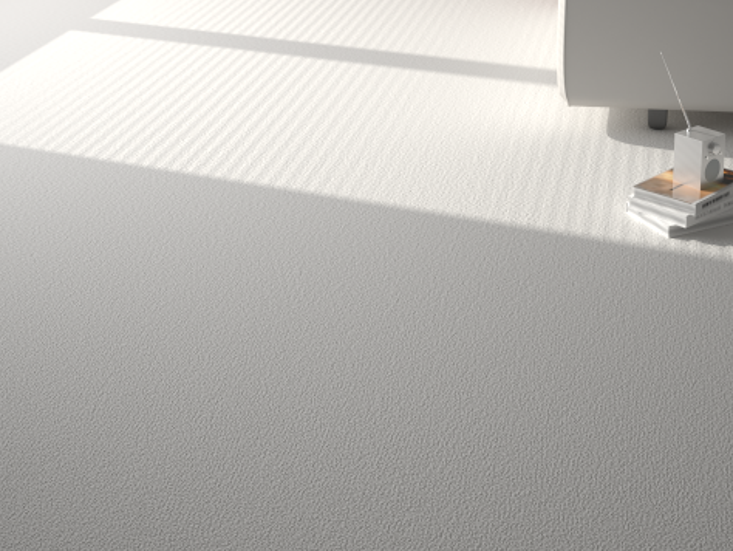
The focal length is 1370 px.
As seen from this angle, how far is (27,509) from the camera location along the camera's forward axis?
2428 millimetres

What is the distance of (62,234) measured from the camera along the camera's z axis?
351 centimetres

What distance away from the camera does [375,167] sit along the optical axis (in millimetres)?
3875

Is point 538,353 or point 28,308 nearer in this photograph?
point 538,353

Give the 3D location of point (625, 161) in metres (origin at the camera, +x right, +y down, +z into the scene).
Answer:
(0.74, -0.32, 3.85)

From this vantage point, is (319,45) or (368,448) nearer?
(368,448)

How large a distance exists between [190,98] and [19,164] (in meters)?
0.73

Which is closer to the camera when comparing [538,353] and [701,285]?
[538,353]

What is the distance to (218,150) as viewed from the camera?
4.05 meters

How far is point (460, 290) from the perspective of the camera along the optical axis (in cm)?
313

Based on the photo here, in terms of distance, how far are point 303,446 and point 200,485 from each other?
0.67 feet

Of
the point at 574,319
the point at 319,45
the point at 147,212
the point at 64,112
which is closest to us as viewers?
the point at 574,319

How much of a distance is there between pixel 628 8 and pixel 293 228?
1.20 metres

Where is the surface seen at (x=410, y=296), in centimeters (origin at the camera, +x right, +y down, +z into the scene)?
(10, 5, 311)

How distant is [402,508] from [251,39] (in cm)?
314

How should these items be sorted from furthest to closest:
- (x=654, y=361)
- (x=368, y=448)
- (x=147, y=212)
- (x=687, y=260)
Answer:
(x=147, y=212)
(x=687, y=260)
(x=654, y=361)
(x=368, y=448)

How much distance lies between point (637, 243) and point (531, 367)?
682mm

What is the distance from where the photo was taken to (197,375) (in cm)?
283

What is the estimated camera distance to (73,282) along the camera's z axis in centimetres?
325

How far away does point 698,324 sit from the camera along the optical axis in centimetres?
293

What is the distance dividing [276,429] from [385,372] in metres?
0.29

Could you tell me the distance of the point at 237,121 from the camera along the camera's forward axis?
4.29 meters

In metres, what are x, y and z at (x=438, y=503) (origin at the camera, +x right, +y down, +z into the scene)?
(0.12, 0.38, 2.38)
